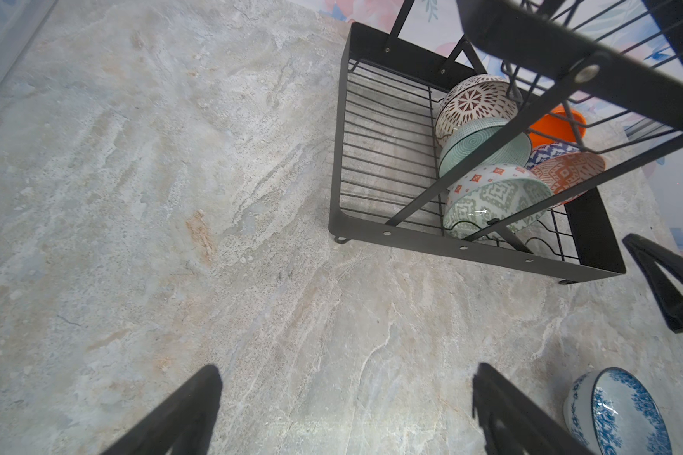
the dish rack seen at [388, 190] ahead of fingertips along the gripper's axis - 28.4 cm
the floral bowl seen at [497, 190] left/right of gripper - right
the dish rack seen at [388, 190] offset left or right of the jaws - right: 6.1 cm
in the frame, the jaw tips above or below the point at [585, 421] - above
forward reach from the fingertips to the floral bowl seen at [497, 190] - 22.2 cm
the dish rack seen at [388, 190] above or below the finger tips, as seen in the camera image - above
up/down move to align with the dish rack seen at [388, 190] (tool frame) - down: 3.2 cm
